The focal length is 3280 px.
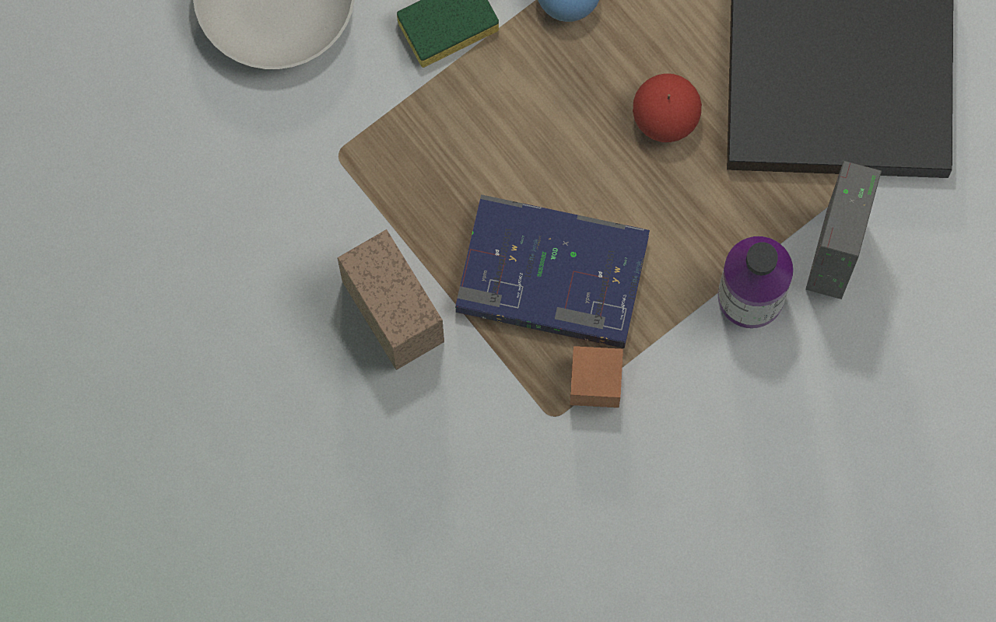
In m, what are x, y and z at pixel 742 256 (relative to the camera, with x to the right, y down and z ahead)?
(0.238, -0.053, 3.192)

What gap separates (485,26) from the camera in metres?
3.356

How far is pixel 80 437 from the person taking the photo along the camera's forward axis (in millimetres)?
3285

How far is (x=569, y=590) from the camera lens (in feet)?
10.650

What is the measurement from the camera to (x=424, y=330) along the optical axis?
3213mm

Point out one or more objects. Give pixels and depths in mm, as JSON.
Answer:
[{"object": "book", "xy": [552, 271], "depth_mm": 3297}, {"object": "box", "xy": [843, 229], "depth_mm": 3157}]

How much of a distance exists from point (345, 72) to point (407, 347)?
1.053ft

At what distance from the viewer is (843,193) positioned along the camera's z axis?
316.6 centimetres

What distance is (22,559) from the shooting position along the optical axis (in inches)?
128.19

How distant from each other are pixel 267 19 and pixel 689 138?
453 millimetres

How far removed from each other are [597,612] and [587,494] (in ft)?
0.388

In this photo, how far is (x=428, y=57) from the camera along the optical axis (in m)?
3.351

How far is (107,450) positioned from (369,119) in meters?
0.432

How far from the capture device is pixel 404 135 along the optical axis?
3359 millimetres

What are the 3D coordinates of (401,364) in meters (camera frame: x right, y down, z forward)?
(-0.097, 0.053, 3.287)
